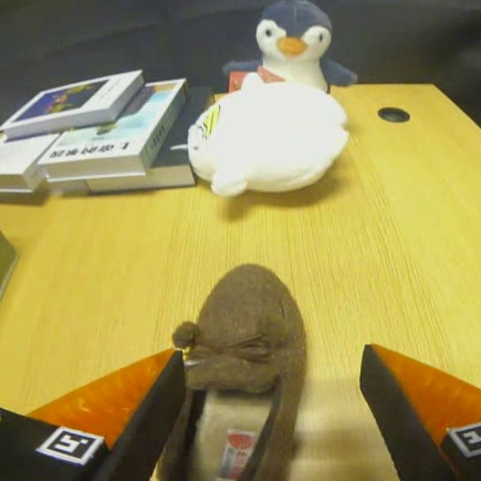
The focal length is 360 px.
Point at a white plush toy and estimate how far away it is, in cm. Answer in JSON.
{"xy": [269, 135], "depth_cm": 38.8}
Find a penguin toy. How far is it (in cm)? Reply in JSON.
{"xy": [293, 27], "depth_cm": 41.0}
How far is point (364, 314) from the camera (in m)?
0.296
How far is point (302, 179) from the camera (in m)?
0.398
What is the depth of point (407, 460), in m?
0.077
